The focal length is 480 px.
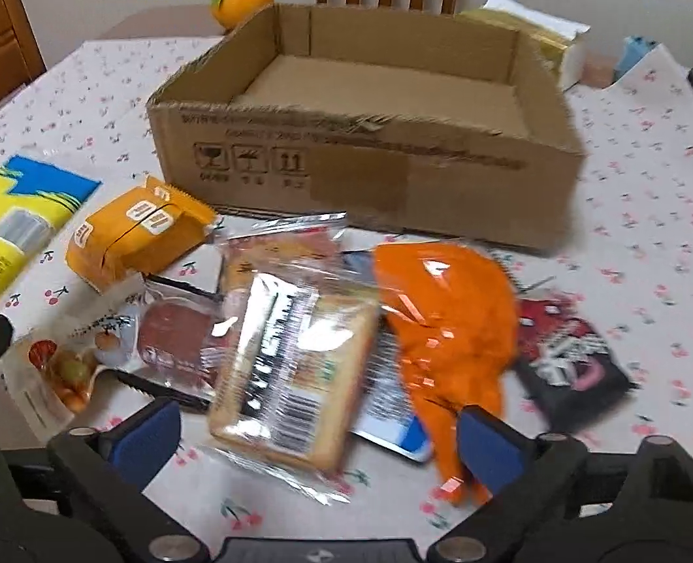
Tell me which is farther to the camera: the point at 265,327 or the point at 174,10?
the point at 174,10

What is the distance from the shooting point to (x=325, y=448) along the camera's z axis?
18.5 centimetres

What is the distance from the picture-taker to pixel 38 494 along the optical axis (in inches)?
2.92

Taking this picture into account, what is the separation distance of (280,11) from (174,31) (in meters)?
0.231

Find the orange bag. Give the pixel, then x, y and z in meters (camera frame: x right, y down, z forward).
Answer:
[441,324], at (0.043, 0.019, 0.220)

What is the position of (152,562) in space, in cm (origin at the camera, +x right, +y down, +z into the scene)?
(-2.4, 3.5, 5.0)

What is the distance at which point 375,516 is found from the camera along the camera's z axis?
0.185m

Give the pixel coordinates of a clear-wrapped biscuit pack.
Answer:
[294, 363]

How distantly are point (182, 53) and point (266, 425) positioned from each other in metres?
0.478

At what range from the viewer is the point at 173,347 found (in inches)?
8.55

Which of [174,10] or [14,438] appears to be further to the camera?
[174,10]

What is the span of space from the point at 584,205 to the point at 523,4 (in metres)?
1.095

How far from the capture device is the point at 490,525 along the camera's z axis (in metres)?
0.062

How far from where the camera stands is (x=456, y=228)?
0.945 ft

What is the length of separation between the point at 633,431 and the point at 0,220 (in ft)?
1.041

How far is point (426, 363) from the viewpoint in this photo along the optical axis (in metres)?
0.211

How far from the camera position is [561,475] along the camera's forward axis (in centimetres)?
7.5

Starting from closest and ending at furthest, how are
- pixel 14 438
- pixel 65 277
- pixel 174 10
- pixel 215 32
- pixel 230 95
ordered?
pixel 14 438
pixel 65 277
pixel 230 95
pixel 215 32
pixel 174 10

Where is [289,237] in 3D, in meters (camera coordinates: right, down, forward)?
(-0.031, -0.024, 0.263)
